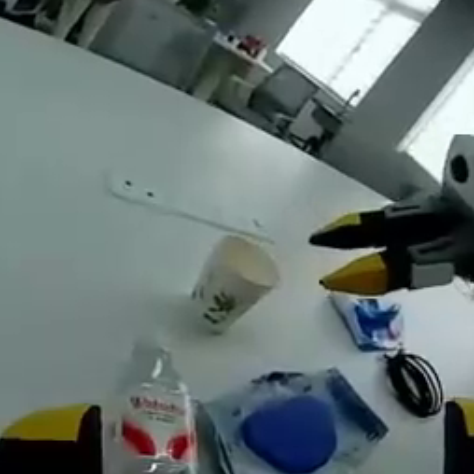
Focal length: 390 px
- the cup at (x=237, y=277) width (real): 0.058 meters
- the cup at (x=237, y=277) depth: 0.347 meters
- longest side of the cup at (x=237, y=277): 0.092 meters
